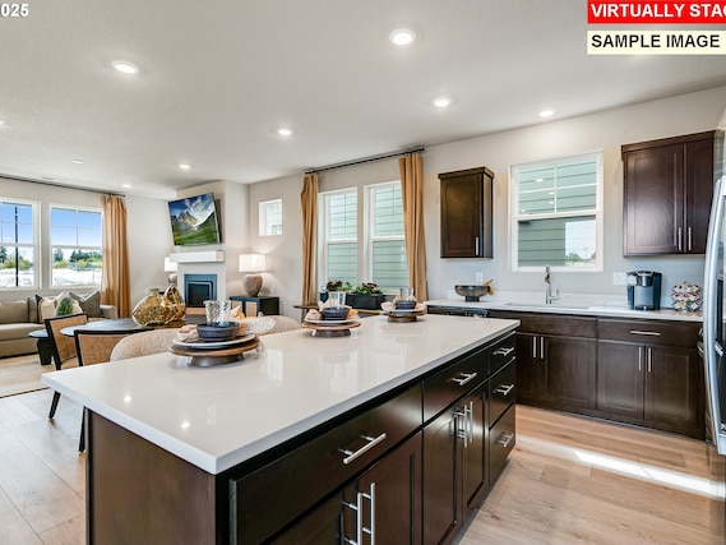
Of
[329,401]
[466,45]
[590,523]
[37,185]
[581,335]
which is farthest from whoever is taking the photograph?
[37,185]

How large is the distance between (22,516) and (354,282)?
4.01 m

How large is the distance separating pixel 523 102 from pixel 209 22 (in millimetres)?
2611

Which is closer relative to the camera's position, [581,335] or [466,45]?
[466,45]

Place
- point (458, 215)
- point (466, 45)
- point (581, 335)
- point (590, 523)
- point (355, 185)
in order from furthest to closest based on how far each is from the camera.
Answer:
1. point (355, 185)
2. point (458, 215)
3. point (581, 335)
4. point (466, 45)
5. point (590, 523)

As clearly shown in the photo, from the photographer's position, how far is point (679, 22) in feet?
7.00

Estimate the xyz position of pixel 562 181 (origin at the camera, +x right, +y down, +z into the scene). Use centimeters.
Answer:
(210, -95, 374)

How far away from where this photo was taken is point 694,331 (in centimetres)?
256

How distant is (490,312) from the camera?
349cm

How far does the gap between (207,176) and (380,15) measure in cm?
483

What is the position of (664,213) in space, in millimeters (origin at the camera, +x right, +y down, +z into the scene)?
(2520, -489, 2926)

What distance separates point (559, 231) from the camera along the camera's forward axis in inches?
147

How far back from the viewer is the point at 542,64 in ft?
8.73

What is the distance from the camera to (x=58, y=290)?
22.5 ft

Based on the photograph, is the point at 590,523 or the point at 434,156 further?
the point at 434,156

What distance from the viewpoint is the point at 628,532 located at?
67.1 inches

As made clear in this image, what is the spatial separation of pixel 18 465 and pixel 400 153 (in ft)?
14.9

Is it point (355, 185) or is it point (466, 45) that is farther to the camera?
point (355, 185)

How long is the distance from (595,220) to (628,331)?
1227 mm

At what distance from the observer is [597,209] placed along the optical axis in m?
3.49

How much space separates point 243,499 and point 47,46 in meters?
3.31

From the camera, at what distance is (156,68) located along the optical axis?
285 cm

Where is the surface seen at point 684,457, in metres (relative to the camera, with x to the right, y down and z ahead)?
(2.19, 1.26, 2.37)
